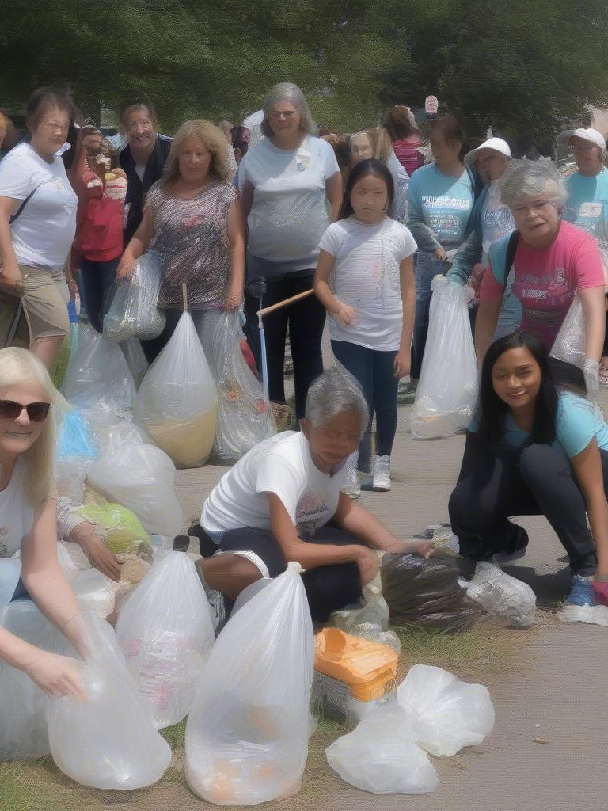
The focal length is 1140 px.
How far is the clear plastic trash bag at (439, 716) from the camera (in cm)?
301.6
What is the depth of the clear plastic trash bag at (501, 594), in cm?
381.8
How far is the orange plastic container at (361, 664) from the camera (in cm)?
308.0
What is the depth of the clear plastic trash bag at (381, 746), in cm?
276.6
